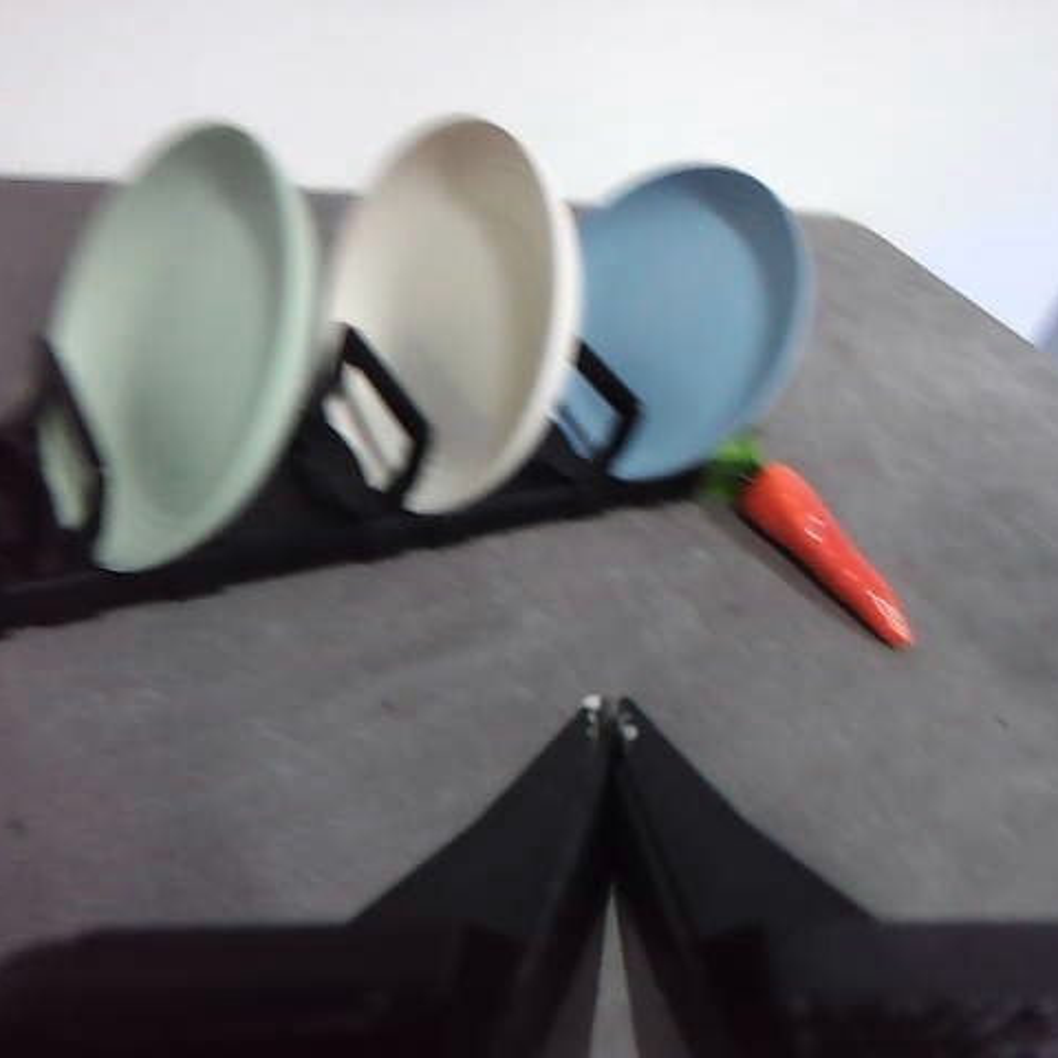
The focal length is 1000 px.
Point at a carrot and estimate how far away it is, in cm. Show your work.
Position in the image: (781, 505)
Opposite edges: (753, 476), (913, 637)
Size in pixels = sqrt((913 - 753)^2 + (637 - 476)^2) = 227 px
True size: about 13.9 cm
Depth = focal length * true size / size in pixels = 1000 * 13.9 / 227 = 61.2 cm
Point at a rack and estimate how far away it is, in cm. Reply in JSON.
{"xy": [23, 567], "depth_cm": 42.3}
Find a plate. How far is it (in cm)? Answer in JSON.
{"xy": [457, 276], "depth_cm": 52.9}
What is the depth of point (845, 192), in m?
1.20
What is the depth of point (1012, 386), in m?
0.96
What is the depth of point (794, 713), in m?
0.53
